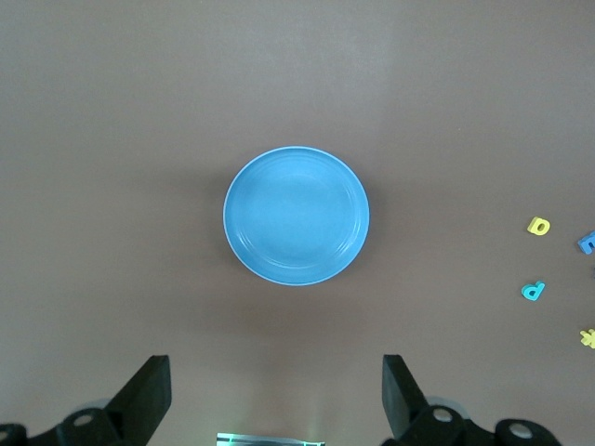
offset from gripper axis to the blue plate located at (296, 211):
Right 0.4 cm; up 5.4 cm.
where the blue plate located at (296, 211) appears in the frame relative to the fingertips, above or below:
Above.
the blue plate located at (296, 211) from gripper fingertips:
35.1 cm.
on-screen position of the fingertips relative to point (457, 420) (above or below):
Above.
